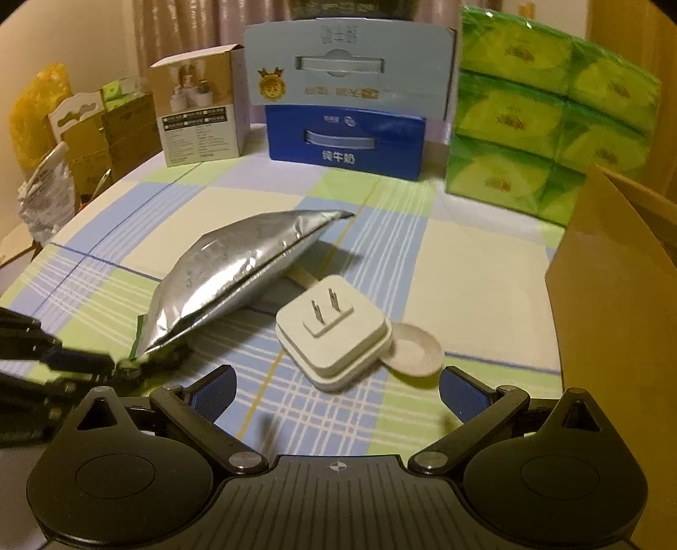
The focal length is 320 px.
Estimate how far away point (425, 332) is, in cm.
20.5
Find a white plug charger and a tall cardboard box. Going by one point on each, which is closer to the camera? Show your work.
White plug charger: at (332, 331), depth ≈ 18.8 cm
Tall cardboard box: at (609, 264), depth ≈ 14.7 cm
Comparison: 14.7 < 18.8
Closer to the camera: tall cardboard box
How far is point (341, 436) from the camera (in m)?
0.171
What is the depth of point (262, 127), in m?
0.541
